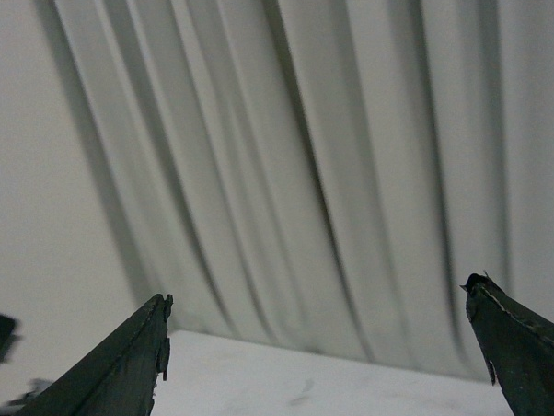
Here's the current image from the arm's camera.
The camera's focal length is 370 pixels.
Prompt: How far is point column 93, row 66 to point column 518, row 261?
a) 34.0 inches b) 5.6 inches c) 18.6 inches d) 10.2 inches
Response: a)

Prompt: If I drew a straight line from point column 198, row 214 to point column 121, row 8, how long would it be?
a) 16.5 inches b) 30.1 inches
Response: a)

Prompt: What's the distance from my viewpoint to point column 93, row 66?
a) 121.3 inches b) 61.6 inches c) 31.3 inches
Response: c)

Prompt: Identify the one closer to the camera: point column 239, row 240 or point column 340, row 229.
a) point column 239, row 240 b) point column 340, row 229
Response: b)

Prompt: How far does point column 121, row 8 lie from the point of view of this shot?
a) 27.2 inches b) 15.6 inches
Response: a)

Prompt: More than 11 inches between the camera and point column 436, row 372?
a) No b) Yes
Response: b)

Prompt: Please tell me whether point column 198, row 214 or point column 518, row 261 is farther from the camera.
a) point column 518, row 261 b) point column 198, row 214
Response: b)

